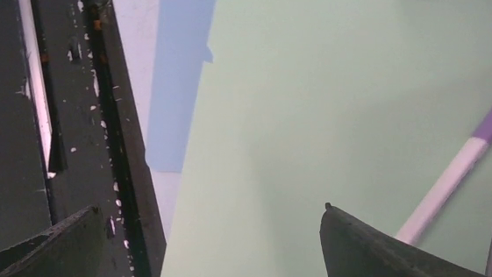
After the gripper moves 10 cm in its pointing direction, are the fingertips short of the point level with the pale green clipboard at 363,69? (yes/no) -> yes
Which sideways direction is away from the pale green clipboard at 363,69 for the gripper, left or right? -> left
